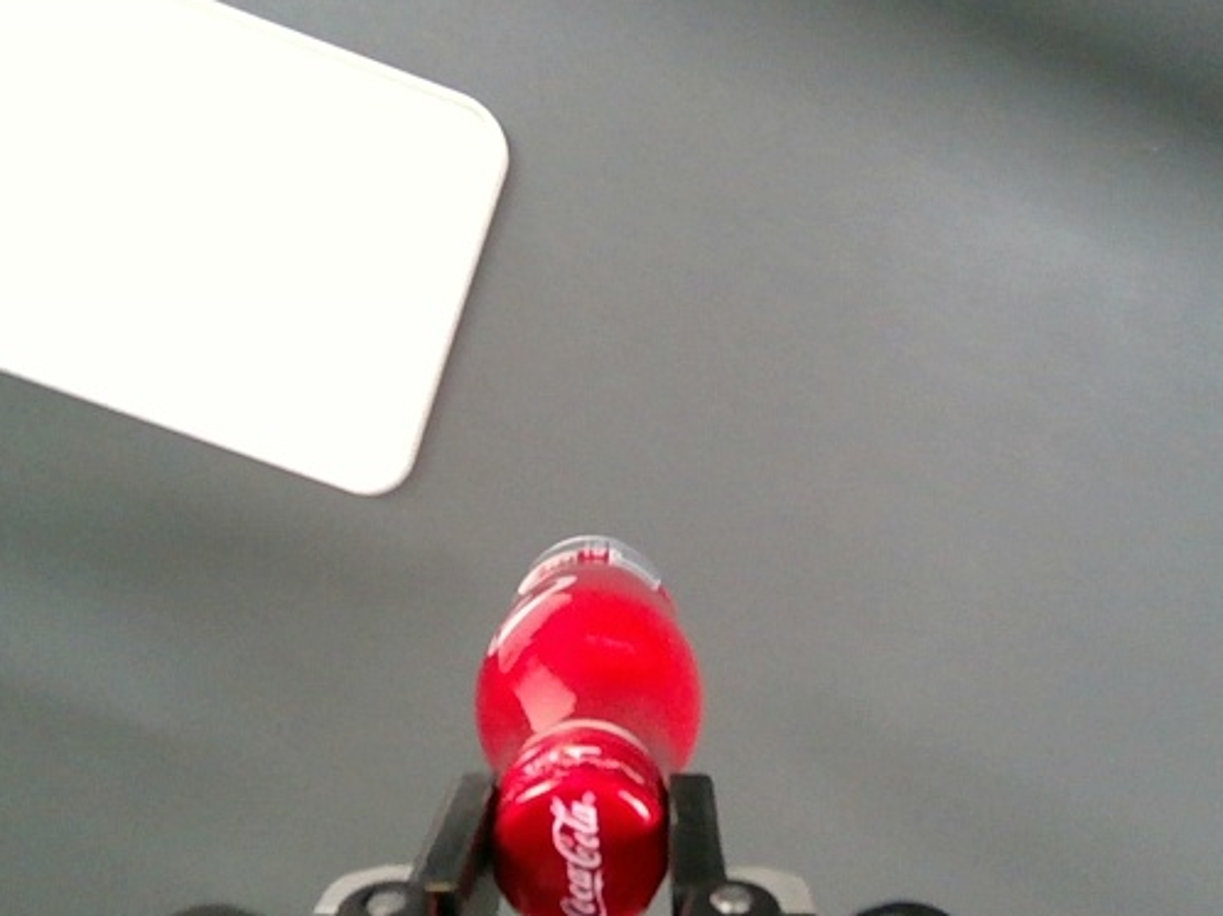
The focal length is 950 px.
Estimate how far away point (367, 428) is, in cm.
61.5
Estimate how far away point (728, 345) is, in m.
0.611
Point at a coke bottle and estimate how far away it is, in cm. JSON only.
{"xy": [588, 693], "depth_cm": 17.4}
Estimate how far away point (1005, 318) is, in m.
0.610
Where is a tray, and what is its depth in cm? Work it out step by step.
Position in the image: (178, 239)
Endpoints: (96, 404), (233, 10)
Apparent span = sqrt((233 - 96)**2 + (404 - 10)**2) = 417 px
True span ~ 26.1 cm
Distance from the camera = focal length * true span / apparent span = 950 * 26.1 / 417 = 59.5 cm
